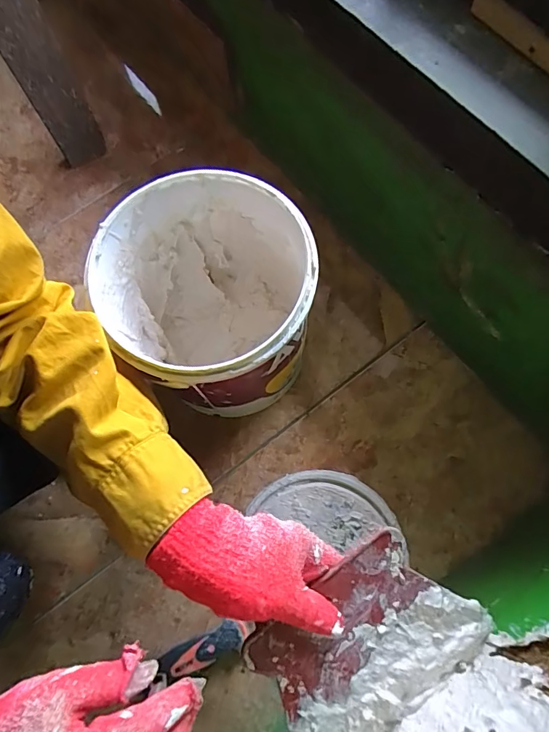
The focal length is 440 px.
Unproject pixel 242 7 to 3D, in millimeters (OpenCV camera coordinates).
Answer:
(-34, -382, 464)

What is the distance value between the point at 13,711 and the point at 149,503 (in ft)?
0.411

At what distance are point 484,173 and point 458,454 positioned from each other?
284 mm

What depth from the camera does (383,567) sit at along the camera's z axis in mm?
312

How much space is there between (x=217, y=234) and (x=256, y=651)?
373mm

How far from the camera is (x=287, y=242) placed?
0.408 metres

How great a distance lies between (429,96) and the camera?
35.2 centimetres

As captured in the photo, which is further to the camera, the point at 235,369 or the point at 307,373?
the point at 307,373

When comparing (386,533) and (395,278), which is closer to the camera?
(386,533)

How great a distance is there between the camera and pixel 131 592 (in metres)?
0.453

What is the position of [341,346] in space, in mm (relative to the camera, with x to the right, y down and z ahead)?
(81, -24, 521)

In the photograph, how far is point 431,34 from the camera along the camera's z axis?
34.5 centimetres

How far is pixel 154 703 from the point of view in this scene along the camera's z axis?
0.255m

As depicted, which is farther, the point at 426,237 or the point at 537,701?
the point at 426,237

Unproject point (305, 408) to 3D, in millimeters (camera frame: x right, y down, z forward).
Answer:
(36, 49, 502)

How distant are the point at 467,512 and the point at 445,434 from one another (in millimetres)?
83

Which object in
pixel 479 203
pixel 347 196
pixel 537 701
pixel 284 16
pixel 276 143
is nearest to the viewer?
pixel 537 701

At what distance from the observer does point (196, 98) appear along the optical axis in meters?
0.643

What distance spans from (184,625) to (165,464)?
0.245 meters

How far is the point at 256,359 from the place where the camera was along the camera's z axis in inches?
12.71

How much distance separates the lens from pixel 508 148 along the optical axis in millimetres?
322

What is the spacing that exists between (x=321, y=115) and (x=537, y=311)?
0.299 m

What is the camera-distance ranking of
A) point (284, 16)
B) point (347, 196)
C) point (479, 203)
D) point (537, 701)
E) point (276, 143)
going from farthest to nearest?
point (276, 143), point (347, 196), point (284, 16), point (479, 203), point (537, 701)
